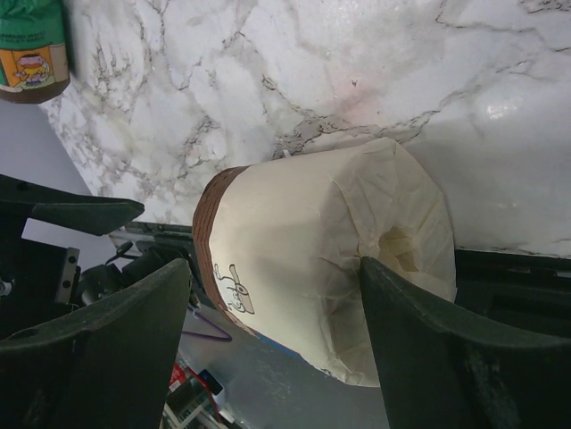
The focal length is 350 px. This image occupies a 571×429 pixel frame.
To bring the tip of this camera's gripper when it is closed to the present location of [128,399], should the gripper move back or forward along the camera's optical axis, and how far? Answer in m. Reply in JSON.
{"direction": "back", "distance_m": 0.059}

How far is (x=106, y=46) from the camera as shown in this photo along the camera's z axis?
36.3 cm

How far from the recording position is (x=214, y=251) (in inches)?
6.96

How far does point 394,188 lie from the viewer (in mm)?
161

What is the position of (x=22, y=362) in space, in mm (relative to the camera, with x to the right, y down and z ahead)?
(-42, 23, 55)

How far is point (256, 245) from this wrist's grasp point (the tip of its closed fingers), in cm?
1.3

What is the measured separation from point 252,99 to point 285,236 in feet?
0.481

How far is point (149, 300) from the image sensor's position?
0.340 ft

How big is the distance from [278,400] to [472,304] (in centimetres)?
44.9

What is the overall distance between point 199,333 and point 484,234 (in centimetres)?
60.6

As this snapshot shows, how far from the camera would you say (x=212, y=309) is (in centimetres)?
55.2

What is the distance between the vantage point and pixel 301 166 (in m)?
0.160

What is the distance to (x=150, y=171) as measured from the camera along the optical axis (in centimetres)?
45.1

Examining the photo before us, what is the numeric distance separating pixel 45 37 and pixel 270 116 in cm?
29.2

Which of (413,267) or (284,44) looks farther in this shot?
(284,44)

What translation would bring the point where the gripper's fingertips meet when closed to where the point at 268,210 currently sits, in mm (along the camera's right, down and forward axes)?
(-2, -22, 6)

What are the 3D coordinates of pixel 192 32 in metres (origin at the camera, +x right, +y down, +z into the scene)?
(-0.072, -0.138, 0.262)

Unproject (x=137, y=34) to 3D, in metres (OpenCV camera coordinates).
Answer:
(-0.135, -0.163, 0.311)

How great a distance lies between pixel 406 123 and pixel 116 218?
20.0cm

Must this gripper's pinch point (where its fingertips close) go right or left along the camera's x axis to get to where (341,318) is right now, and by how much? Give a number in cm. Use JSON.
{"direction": "right", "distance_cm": 2.8}

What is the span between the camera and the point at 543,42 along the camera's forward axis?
0.132 meters

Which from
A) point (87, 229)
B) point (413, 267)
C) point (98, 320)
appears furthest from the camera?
point (87, 229)

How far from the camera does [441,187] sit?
0.190m

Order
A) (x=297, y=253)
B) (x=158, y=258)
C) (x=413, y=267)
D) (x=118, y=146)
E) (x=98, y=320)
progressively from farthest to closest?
(x=158, y=258) > (x=118, y=146) > (x=413, y=267) > (x=297, y=253) > (x=98, y=320)

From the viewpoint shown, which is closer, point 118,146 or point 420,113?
point 420,113

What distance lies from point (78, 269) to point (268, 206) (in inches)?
8.35

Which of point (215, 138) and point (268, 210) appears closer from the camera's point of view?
point (268, 210)
